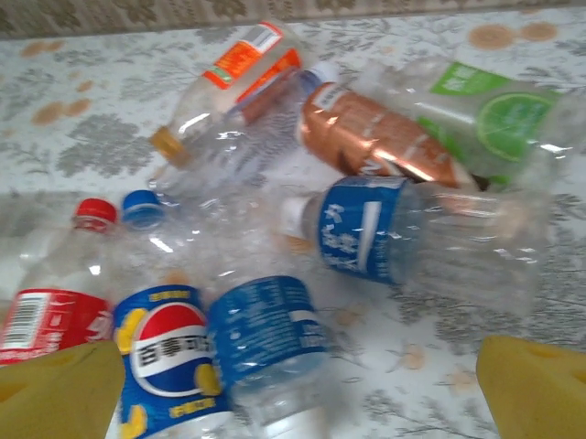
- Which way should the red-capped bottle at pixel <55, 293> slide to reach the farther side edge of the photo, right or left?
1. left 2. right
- 2.
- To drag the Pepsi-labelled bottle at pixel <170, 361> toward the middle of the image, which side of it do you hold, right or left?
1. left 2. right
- 2.
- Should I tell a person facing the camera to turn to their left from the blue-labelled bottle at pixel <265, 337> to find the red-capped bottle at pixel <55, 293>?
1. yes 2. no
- 2.
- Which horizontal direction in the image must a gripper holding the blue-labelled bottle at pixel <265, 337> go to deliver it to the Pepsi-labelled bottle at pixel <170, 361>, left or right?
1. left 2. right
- 1.
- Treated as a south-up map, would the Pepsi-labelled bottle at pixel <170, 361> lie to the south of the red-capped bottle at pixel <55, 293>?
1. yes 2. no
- 2.
